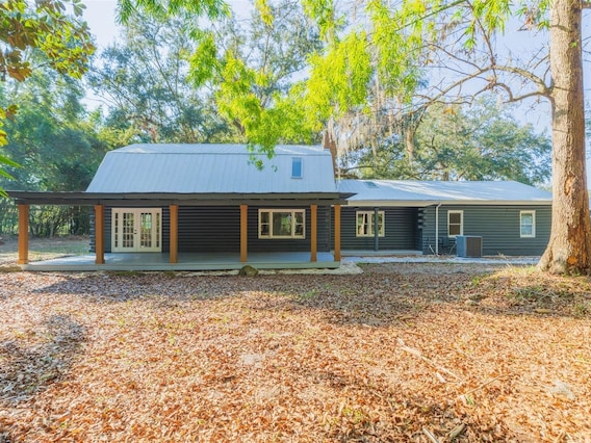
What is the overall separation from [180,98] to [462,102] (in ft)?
72.2

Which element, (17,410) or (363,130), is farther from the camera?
(363,130)

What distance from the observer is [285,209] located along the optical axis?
1272 cm

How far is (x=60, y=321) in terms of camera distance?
4951 mm

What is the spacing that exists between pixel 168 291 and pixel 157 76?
2250 centimetres

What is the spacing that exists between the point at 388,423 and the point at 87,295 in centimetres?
642

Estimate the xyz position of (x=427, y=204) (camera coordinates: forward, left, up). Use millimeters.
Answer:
(13806, -5525, 720)

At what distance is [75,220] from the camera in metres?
22.7

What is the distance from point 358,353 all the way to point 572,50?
22.6 ft

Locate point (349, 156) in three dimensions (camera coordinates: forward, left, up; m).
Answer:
(23.29, -3.78, 4.56)

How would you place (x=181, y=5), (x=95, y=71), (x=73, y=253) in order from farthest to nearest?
(x=95, y=71) → (x=73, y=253) → (x=181, y=5)

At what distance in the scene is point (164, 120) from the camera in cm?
2441

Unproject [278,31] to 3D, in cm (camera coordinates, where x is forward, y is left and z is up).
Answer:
(2130, 107, 1208)

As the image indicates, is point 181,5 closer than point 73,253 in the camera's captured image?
Yes

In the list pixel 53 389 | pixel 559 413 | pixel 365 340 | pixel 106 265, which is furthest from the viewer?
pixel 106 265

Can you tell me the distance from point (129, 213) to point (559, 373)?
1289 centimetres

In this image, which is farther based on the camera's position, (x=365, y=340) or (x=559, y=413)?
(x=365, y=340)

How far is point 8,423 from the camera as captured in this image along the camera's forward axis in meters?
2.50

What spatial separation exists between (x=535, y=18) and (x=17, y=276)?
13.2 meters

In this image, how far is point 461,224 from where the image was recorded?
1418 centimetres

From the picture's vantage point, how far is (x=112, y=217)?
12.6 m

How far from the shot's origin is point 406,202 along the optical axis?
45.0ft

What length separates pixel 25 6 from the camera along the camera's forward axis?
137 inches
